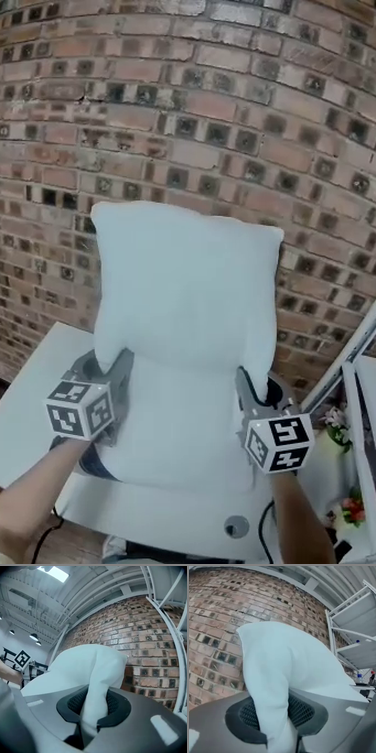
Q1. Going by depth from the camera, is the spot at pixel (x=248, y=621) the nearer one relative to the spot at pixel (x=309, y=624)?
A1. Yes

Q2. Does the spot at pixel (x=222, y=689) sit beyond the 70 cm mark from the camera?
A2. No

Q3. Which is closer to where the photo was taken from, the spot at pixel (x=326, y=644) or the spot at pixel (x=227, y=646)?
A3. The spot at pixel (x=227, y=646) is in front.

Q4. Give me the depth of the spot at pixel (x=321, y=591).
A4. The depth is 104.3 cm.

